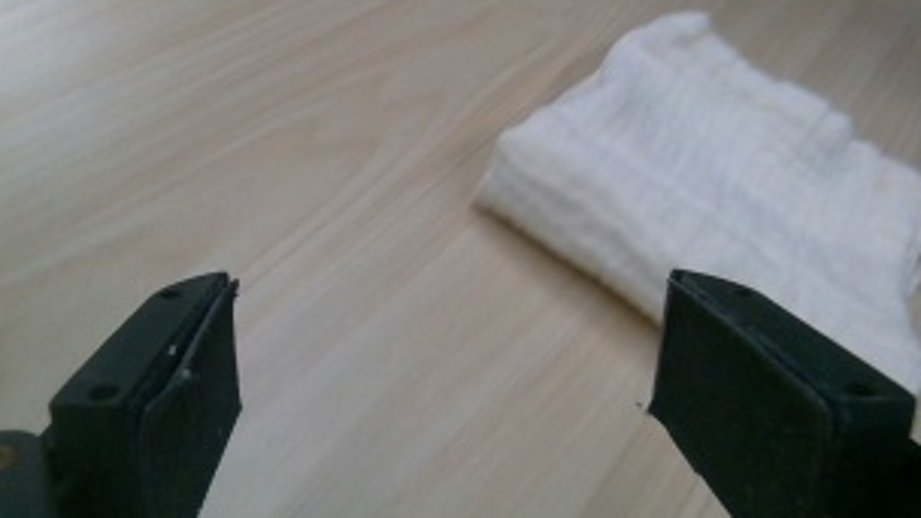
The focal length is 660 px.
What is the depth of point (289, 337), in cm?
19.4
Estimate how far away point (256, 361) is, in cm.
18.7
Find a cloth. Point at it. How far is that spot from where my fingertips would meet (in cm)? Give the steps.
Where the fingertips would meet: at (441, 316), depth ≈ 11.4 cm
Cloth: at (689, 168), depth ≈ 24.8 cm
Ahead = object depth - fingertip depth = 24.8 - 11.4 = 13.4 cm
Right of the fingertips ≈ 10.5 cm
Down from the fingertips ≈ -4.7 cm
Total distance = √(ahead² + right² + down²) = √(13.4² + 10.5² + (-4.7)²) = 17.7 cm
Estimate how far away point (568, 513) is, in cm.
18.1
